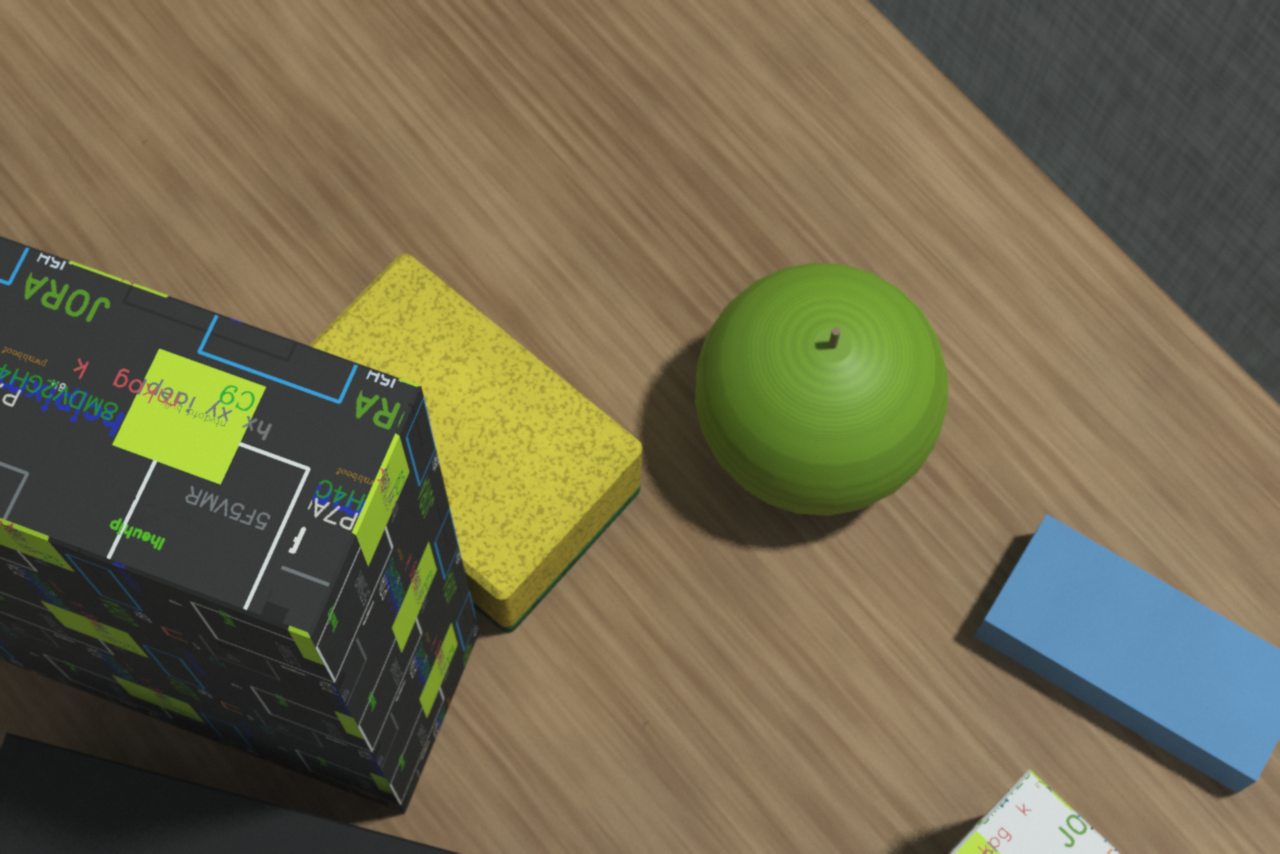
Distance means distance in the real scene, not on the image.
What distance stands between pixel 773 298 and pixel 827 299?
1.6 cm

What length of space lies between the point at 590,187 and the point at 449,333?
0.090 meters

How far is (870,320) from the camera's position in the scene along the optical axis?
0.598 m

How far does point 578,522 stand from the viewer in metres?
0.608

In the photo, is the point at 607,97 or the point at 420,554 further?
the point at 607,97

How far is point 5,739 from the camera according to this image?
0.576m

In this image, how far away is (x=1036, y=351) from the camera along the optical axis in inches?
26.34

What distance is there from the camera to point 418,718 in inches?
22.84

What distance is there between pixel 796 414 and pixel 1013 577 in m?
0.088

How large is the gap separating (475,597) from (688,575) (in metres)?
0.067

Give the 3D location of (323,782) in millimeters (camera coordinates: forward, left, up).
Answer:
(617, 93, -105)

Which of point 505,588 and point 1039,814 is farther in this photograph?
point 505,588

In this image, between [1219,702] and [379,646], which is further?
[1219,702]

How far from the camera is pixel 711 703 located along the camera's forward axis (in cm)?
62.8

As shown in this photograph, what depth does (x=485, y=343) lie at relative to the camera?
0.623m

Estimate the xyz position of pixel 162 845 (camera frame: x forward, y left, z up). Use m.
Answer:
(0.567, 0.129, -0.113)

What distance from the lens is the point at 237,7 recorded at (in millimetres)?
709

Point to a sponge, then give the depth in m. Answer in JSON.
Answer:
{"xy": [495, 436], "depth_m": 0.613}
